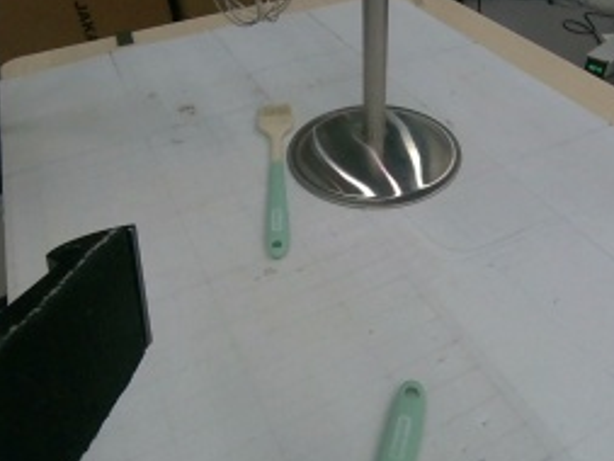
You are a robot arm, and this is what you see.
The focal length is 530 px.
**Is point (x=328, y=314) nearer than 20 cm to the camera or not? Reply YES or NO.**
NO

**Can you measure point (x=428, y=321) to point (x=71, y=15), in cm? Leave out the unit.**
189.9

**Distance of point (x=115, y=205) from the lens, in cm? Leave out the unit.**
42.4

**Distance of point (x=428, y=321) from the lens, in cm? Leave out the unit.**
32.0

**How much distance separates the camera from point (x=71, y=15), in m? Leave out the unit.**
1.816

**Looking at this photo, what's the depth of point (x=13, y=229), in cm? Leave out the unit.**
41.0

